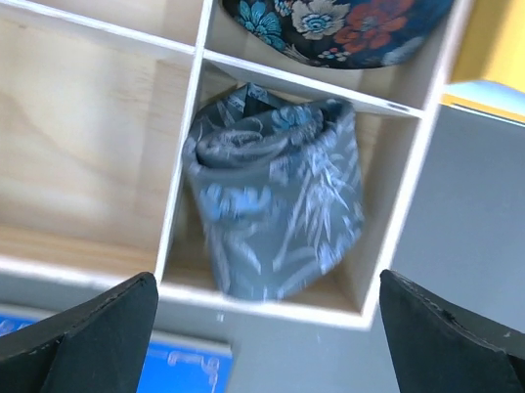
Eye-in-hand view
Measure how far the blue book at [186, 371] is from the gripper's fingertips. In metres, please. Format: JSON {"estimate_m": 0.127}
